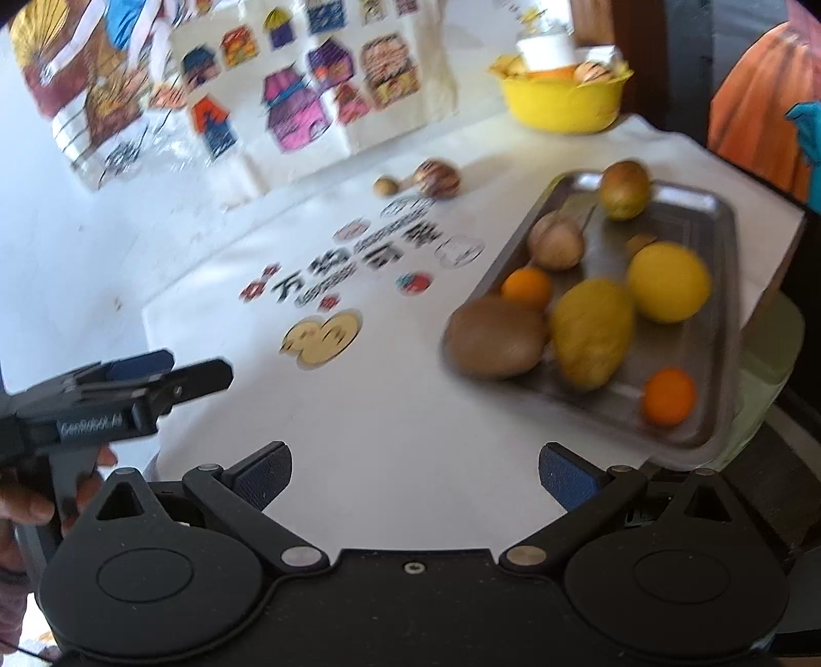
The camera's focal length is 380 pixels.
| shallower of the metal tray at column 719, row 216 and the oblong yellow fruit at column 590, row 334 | The oblong yellow fruit |
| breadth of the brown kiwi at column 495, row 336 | 61 millimetres |
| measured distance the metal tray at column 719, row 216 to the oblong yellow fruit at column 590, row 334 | 245 millimetres |
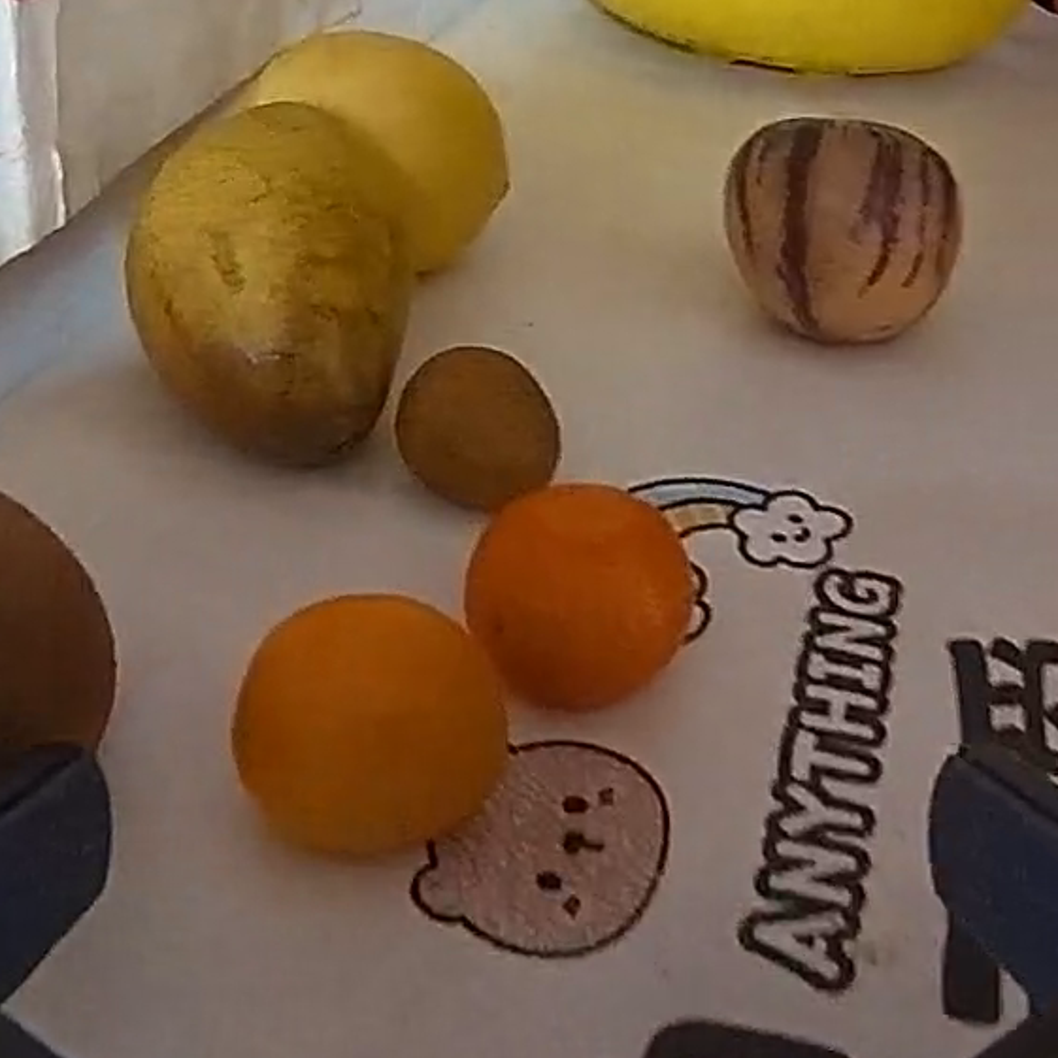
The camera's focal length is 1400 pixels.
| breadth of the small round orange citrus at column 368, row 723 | 35 millimetres |
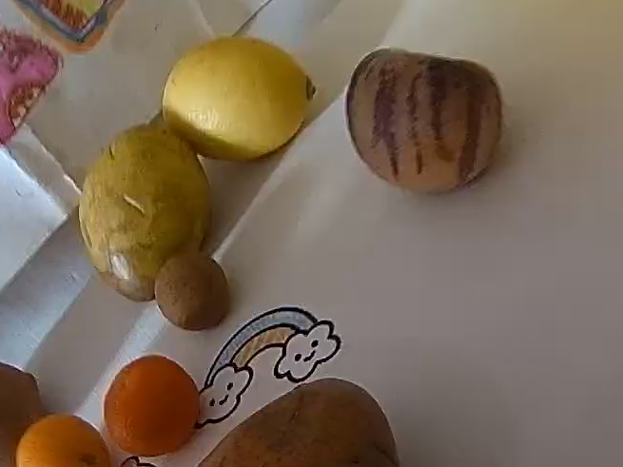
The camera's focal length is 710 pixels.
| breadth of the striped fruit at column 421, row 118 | 49 millimetres |
